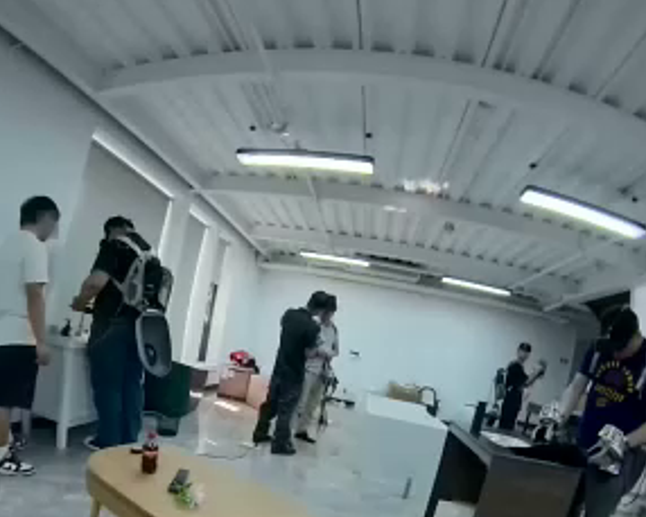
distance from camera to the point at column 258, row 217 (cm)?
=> about 564.6 cm
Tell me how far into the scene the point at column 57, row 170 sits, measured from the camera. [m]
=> about 2.388 m
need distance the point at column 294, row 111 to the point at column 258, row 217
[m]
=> about 2.832 m
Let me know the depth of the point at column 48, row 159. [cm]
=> about 229.0 cm
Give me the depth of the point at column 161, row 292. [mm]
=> about 2400 mm
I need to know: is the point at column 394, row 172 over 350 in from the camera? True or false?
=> false
